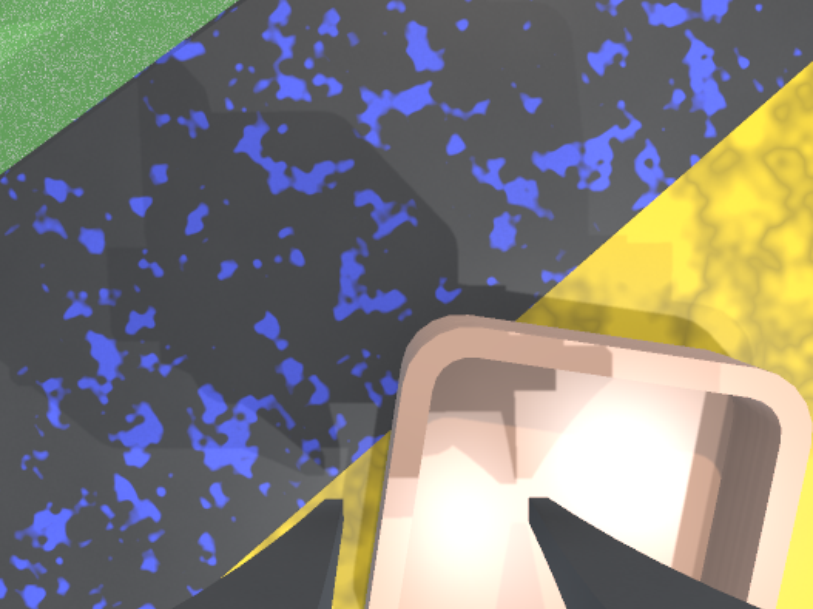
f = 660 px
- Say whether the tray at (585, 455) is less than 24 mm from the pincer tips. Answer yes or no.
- no
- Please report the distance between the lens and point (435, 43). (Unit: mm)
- Its depth is about 157 mm.
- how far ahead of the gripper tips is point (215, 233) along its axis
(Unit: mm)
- Around 15 mm forward.
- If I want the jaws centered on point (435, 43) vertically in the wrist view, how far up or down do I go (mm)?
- Around 109 mm up, I think.
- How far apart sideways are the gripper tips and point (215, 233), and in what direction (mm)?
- Maybe 54 mm to the left.
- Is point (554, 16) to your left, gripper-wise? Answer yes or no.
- no
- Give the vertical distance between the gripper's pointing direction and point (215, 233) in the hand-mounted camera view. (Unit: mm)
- Go 64 mm up.
